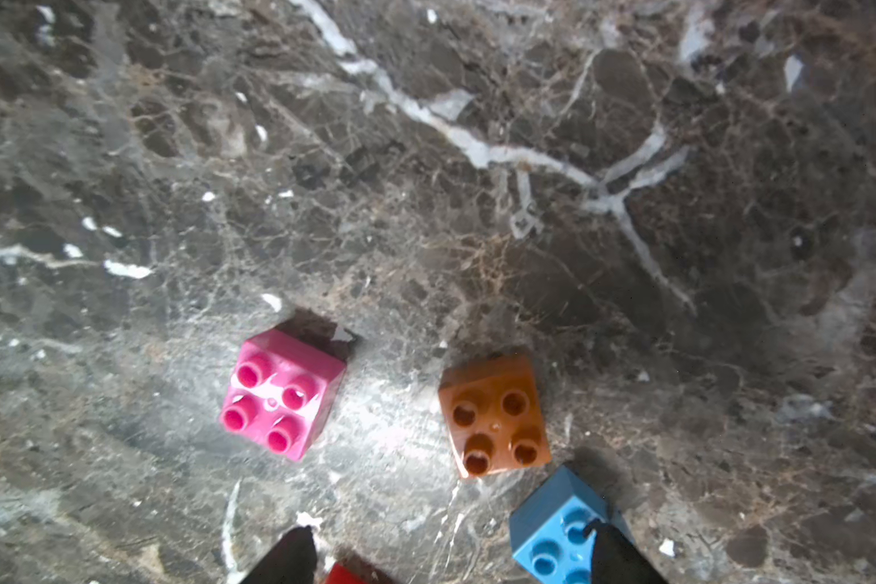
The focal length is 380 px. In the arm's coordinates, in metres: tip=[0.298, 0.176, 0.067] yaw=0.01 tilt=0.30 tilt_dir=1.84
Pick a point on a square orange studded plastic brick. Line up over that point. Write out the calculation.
Square orange studded plastic brick: at (486, 390)
Where the gripper would land: (455, 472)
Offset right in the image ≈ 0.009 m
Offset up in the image ≈ 0.026 m
Image right, in the arm's axes = (cos(yaw), sin(yaw)) = (cos(0.01), sin(0.01)) = (1.000, 0.010)
Image up, in the arm's axes = (-sin(yaw), cos(yaw)) = (-0.010, 1.000)
Move = offset right · image right + offset up · image up = 0.009 · (1.000, 0.010) + 0.026 · (-0.010, 1.000) = (0.009, 0.026) m
Target = tip + move = (0.298, 0.176) + (0.009, 0.026) = (0.307, 0.202) m
Length of the move = √(0.009² + 0.026²) = 0.028 m
Lined up to begin with (within 0.02 m)? 0.028 ≥ 0.02, so no
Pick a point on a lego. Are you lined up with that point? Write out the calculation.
Lego: at (286, 378)
Where the gripper would land: (455, 472)
Offset right in the image ≈ -0.059 m
Offset up in the image ≈ 0.028 m
Image right, in the arm's axes = (cos(yaw), sin(yaw)) = (cos(0.01), sin(0.01)) = (1.000, 0.010)
Image up, in the arm's axes = (-sin(yaw), cos(yaw)) = (-0.010, 1.000)
Move = offset right · image right + offset up · image up = -0.059 · (1.000, 0.010) + 0.028 · (-0.010, 1.000) = (-0.059, 0.027) m
Target = tip + move = (0.298, 0.176) + (-0.059, 0.027) = (0.239, 0.203) m
Length of the move = √((-0.059)² + 0.027²) = 0.065 m
Lined up (within 0.02 m)? 0.065 ≥ 0.02, so no
